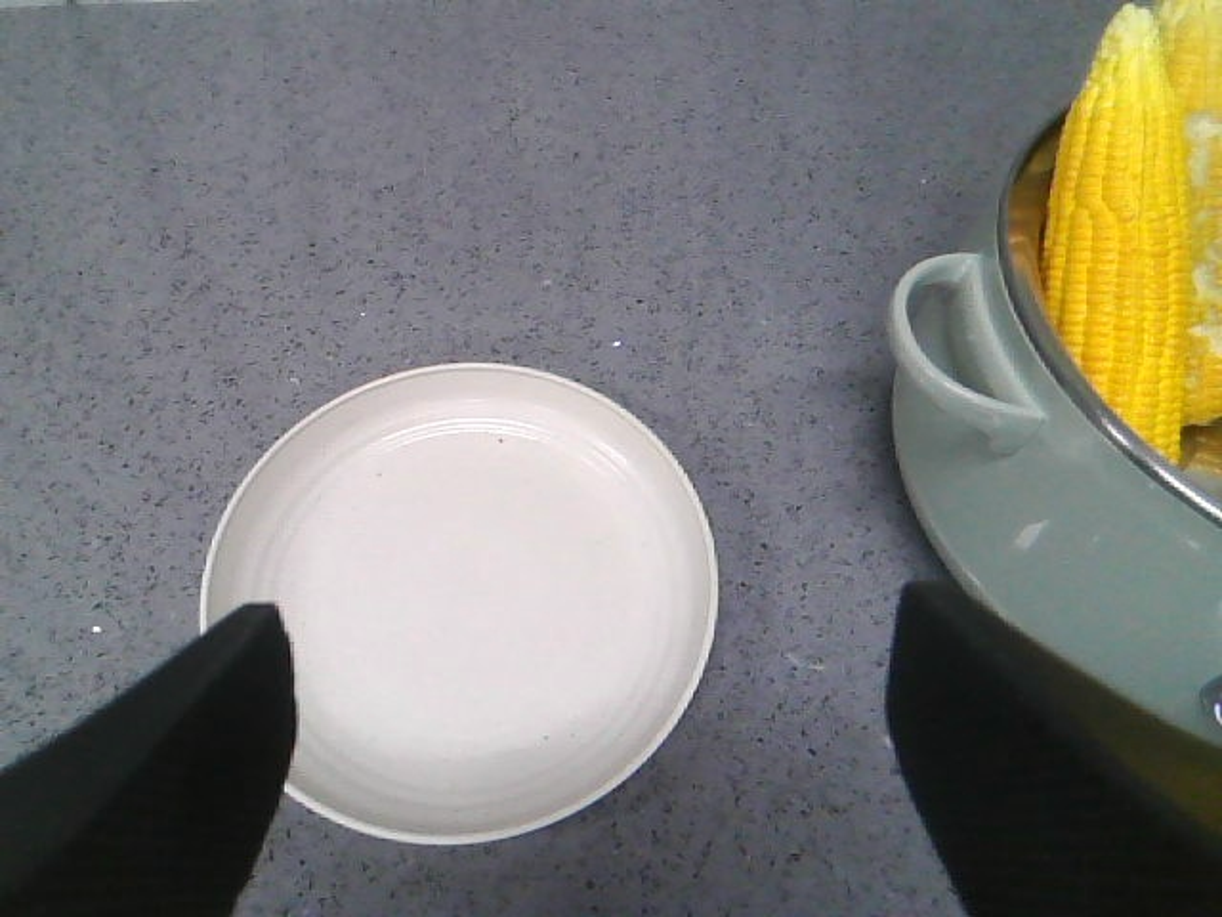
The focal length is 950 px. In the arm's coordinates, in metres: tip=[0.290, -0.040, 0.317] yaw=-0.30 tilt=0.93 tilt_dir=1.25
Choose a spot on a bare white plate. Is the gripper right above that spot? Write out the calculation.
Bare white plate: pixel (478, 543)
Spot straight below the gripper: (552, 881)
Gap right in the picture ≈ -0.033 m
Gap up in the picture ≈ 0.123 m
Picture right, in the arm's axes = (cos(yaw), sin(yaw)) = (cos(-0.30), sin(-0.30)) = (0.955, -0.296)
Picture up, in the arm's axes = (-sin(yaw), cos(yaw)) = (0.296, 0.955)
Move = gap right × picture right + gap up × picture up = -0.033 × (0.955, -0.296) + 0.123 × (0.296, 0.955) = (0.005, 0.127) m
Target = tip + move = (0.290, -0.040) + (0.005, 0.127) = (0.295, 0.087) m
Length of the move = √(0.005² + 0.127²) = 0.127 m
Lined up (within 0.02 m)? 0.127 ≥ 0.02, so no
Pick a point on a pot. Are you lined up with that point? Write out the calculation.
Pot: pixel (1089, 543)
Spot straight below the gripper: (552, 881)
Gap right in the picture ≈ 0.164 m
Gap up in the picture ≈ 0.088 m
Picture right, in the arm's axes = (cos(yaw), sin(yaw)) = (cos(-0.30), sin(-0.30)) = (0.955, -0.296)
Picture up, in the arm's axes = (-sin(yaw), cos(yaw)) = (0.296, 0.955)
Move = gap right × picture right + gap up × picture up = 0.164 × (0.955, -0.296) + 0.088 × (0.296, 0.955) = (0.183, 0.035) m
Target = tip + move = (0.290, -0.040) + (0.183, 0.035) = (0.473, -0.005) m
Length of the move = √(0.183² + 0.035²) = 0.186 m
Lined up (within 0.02 m)? 0.186 ≥ 0.02, so no
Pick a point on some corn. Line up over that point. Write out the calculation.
Corn: pixel (1117, 287)
Spot straight below the gripper: (552, 881)
Gap right in the picture ≈ 0.184 m
Gap up in the picture ≈ 0.168 m
Picture right, in the arm's axes = (cos(yaw), sin(yaw)) = (cos(-0.30), sin(-0.30)) = (0.955, -0.296)
Picture up, in the arm's axes = (-sin(yaw), cos(yaw)) = (0.296, 0.955)
Move = gap right × picture right + gap up × picture up = 0.184 × (0.955, -0.296) + 0.168 × (0.296, 0.955) = (0.225, 0.106) m
Target = tip + move = (0.290, -0.040) + (0.225, 0.106) = (0.515, 0.066) m
Length of the move = √(0.225² + 0.106²) = 0.249 m
Lined up to begin with (within 0.02 m)? 0.249 ≥ 0.02, so no
